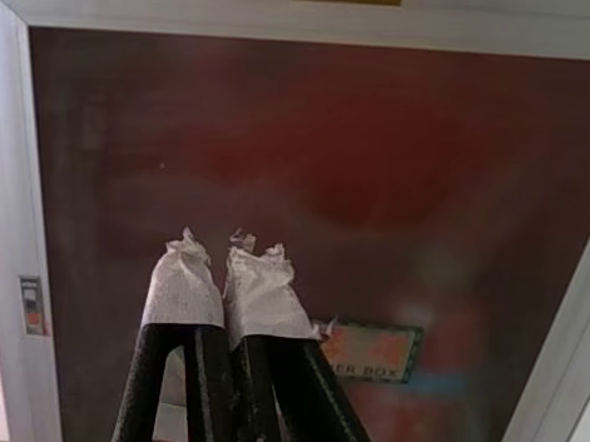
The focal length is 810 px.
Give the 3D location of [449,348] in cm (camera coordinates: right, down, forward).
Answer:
(16.8, 14.5, 94.5)

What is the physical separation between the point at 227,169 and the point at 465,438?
1.546ft

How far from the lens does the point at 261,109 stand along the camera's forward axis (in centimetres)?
77.9

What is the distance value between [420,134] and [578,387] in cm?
37.1

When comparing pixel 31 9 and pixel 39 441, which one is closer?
pixel 31 9

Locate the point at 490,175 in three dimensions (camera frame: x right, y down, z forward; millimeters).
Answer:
(180, -40, 823)

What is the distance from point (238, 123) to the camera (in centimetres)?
78.7

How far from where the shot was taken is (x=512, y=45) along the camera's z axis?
2.462 ft

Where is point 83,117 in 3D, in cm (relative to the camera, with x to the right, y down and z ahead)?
(-20.6, -10.1, 77.9)

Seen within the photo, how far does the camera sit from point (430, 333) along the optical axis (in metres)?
0.933

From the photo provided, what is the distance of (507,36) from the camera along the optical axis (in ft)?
2.446

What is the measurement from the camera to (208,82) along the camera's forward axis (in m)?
0.763

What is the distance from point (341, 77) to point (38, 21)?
0.277 metres

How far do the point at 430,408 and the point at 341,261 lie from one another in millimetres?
245

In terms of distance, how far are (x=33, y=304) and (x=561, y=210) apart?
56.8cm

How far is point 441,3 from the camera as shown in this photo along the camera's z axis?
728 millimetres

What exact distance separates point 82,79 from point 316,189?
0.825ft

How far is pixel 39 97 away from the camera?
2.512 ft

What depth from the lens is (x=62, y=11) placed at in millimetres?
721
